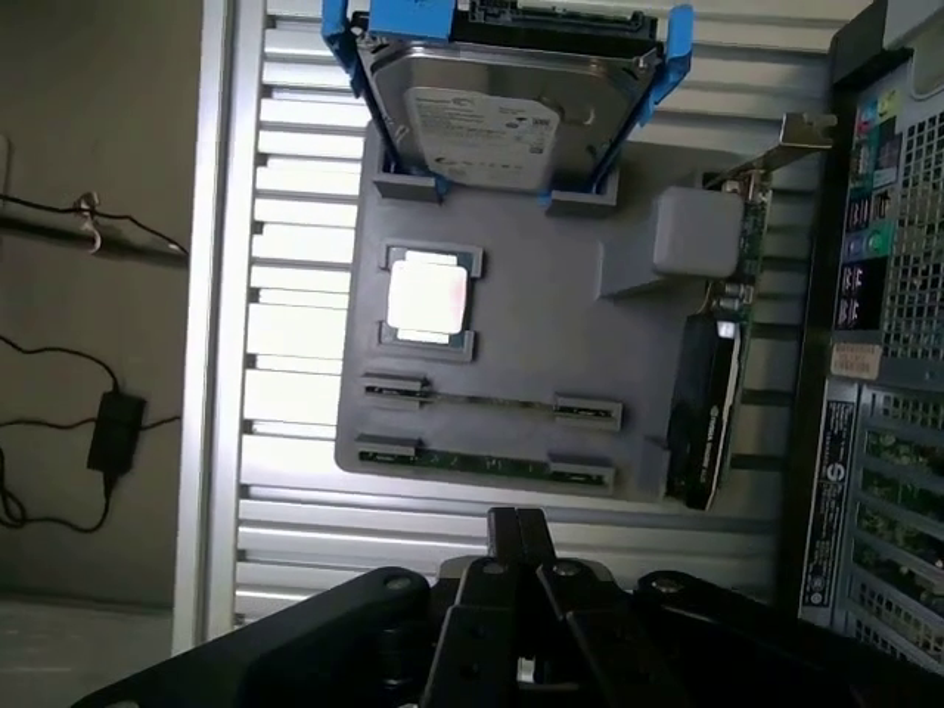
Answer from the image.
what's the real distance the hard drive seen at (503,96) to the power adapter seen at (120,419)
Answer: about 127.8 centimetres
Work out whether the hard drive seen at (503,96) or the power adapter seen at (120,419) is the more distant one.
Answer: the power adapter
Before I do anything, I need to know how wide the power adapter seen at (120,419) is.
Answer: about 9.7 centimetres
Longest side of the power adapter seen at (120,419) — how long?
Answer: about 19.2 centimetres
